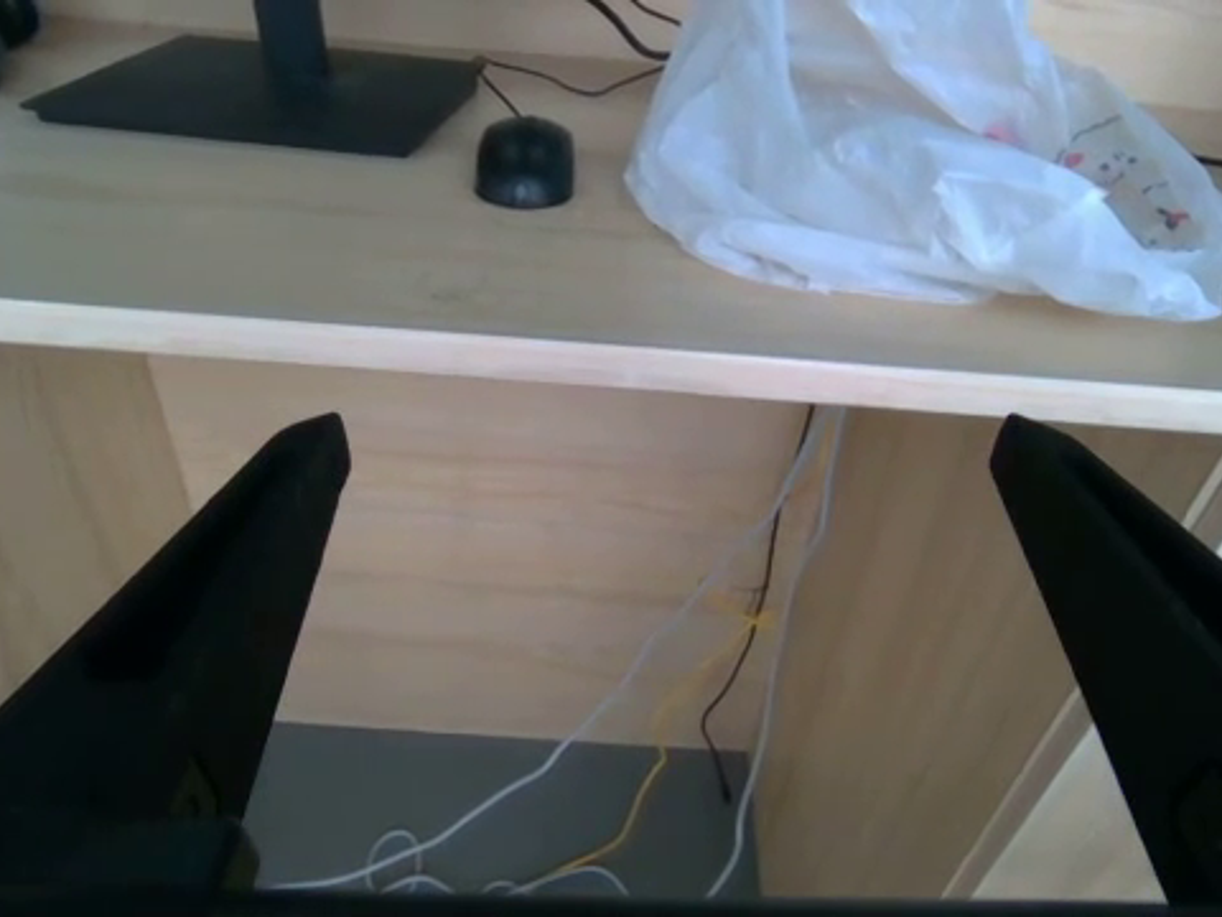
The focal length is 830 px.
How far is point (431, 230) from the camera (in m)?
0.384
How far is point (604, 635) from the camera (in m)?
1.048
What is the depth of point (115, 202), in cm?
38.9
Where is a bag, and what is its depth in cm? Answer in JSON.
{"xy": [884, 154], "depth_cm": 31.2}
